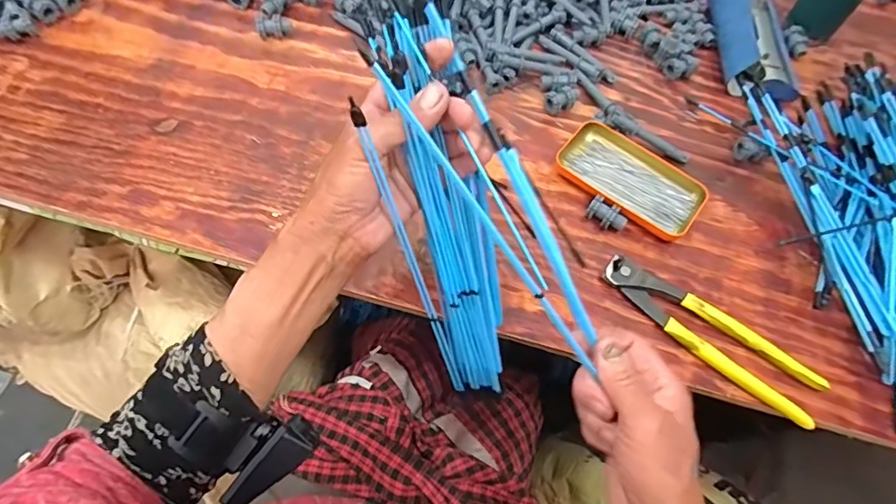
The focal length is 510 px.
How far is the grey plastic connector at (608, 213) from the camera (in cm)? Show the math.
Edges: (588, 203), (625, 226)
Real size parallel to the image plane ≈ 4.2 cm
Apparent size = √((625 − 588)² + (226 − 203)²) = 44 px
Distance = focal length × real size ÷ apparent size = 510 × 4.2 ÷ 44 = 48.7 cm
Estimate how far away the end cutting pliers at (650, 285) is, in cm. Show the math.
Edges: (603, 278), (811, 418)
Real size parallel to the image plane ≈ 22.1 cm
Apparent size = √((811 − 603)² + (418 − 278)²) = 251 px
Distance = focal length × real size ÷ apparent size = 510 × 22.1 ÷ 251 = 44.9 cm
